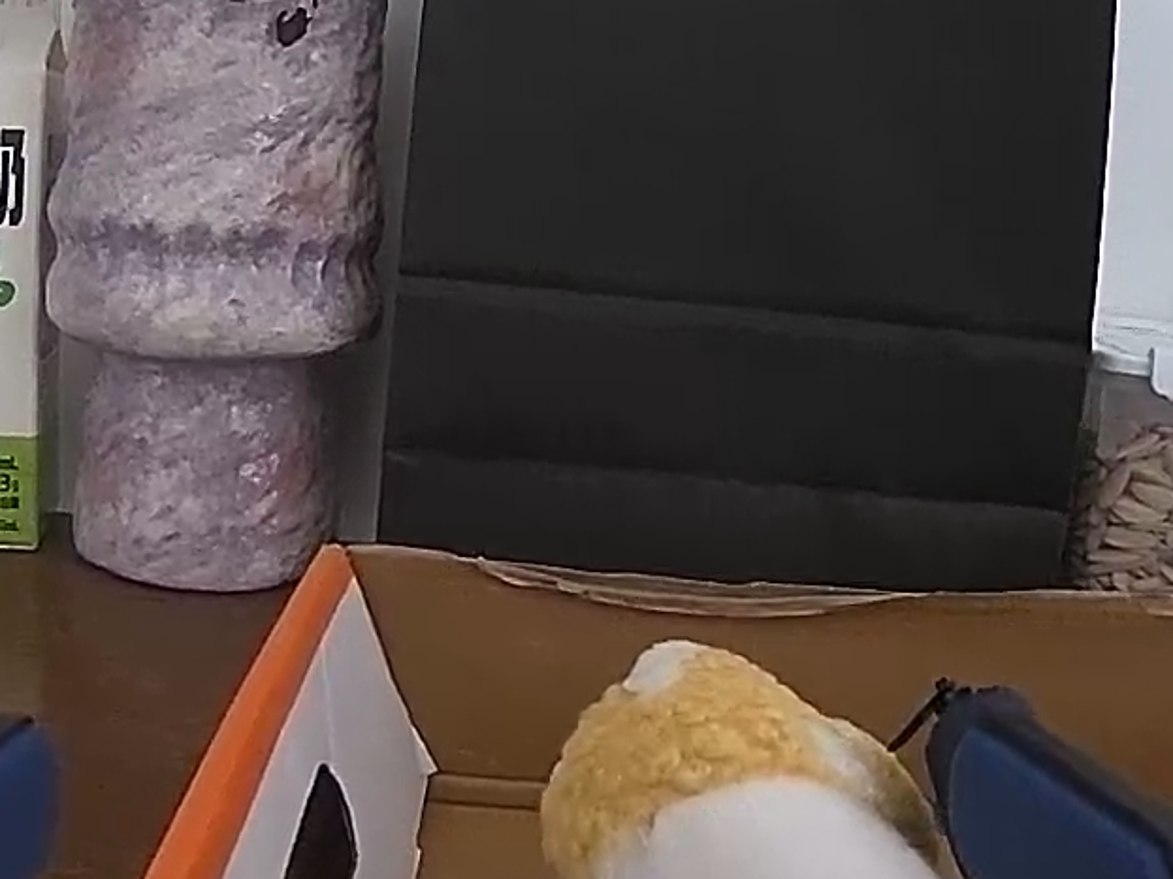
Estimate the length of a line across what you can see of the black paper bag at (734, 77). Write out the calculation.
Real size ≈ 24.9 cm
Edge pixels: (421, 52), (1107, 107)
Apparent size = √((1107 - 421)² + (107 - 52)²) = 688 px
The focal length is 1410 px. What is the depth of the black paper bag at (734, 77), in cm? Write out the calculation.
Depth = focal length × real size / apparent size = 1410 × 24.9 / 688 = 51.0 cm
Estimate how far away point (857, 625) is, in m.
0.36
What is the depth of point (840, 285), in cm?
49.1
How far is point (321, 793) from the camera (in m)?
0.27
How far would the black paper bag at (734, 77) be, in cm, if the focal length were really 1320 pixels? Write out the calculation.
Depth = focal length × real size / apparent size = 1320 × 24.9 / 688 = 47.8 cm
